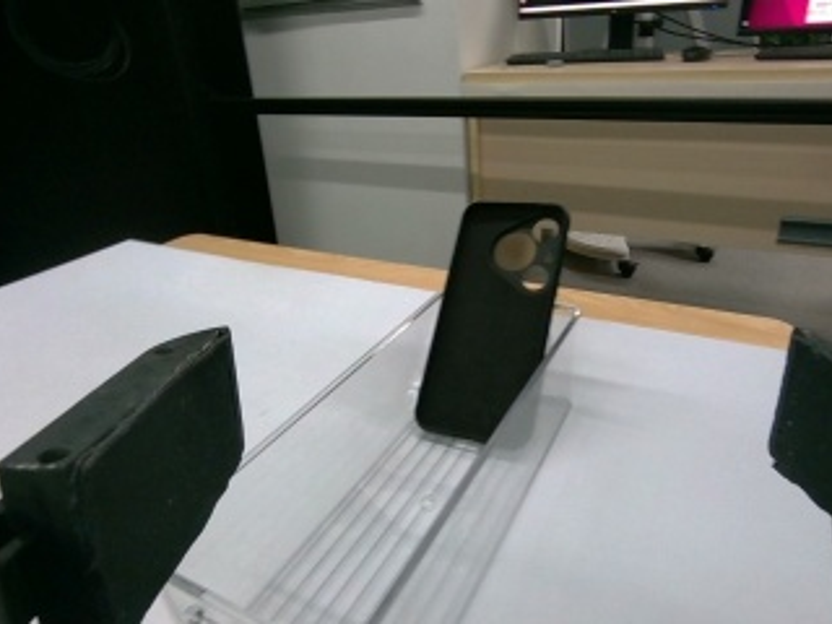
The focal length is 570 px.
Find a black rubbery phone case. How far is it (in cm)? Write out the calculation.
Pixel: (495, 313)
Edges: (466, 437), (522, 204)
Apparent size = sqrt((522 - 466)^2 + (437 - 204)^2) = 240 px
Actual size ≈ 16.4 cm
Depth = focal length * actual size / apparent size = 570 * 16.4 / 240 = 39.0 cm
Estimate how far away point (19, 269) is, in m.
1.347
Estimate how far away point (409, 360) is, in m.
0.365
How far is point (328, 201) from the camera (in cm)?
190.0
